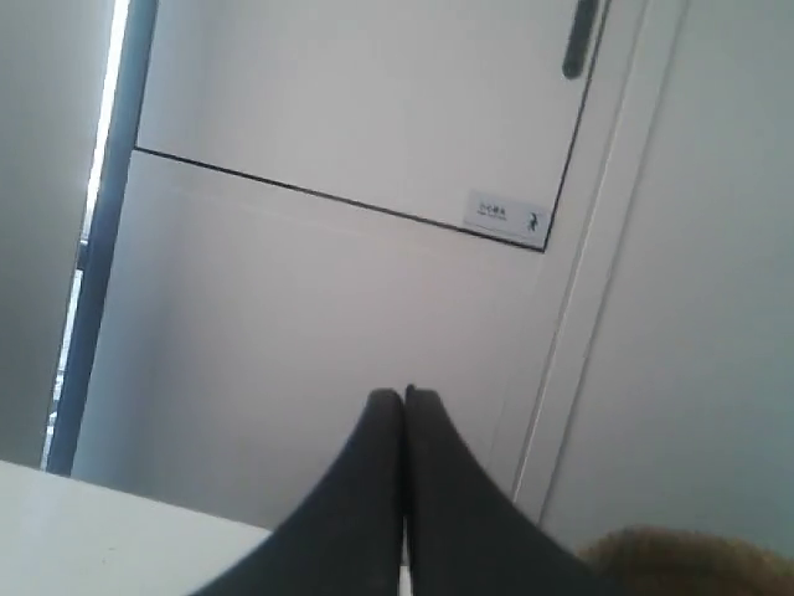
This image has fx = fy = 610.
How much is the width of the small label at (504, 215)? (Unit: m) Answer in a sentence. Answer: The real width of the small label at (504, 215) is roughly 0.074 m.
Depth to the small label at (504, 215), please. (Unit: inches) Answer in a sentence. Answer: The estimated depth of the small label at (504, 215) from the camera is 45.0 in.
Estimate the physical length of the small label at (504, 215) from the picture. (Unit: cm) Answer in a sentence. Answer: The length of the small label at (504, 215) is about 15.6 cm.
